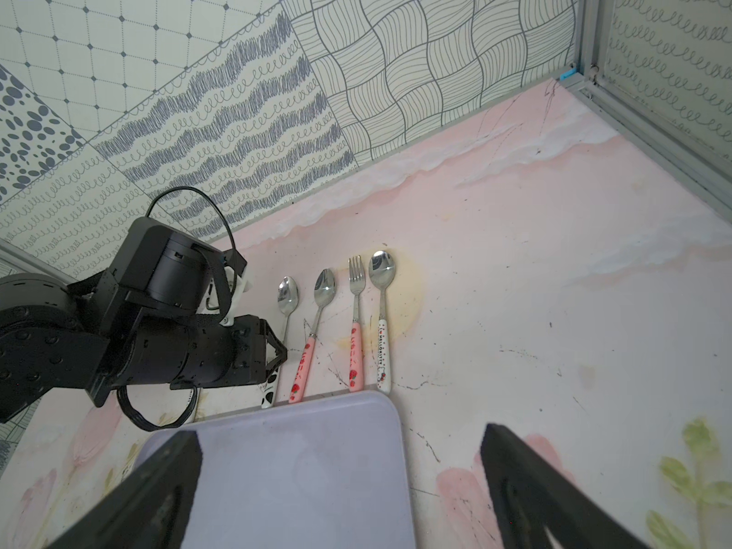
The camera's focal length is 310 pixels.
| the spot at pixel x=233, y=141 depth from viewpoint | 53.8 centimetres |
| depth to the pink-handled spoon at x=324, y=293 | 43.2 centimetres |
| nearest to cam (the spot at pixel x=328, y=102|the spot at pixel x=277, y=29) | The spot at pixel x=277, y=29 |
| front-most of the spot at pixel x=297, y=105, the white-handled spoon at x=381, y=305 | The white-handled spoon at x=381, y=305 |
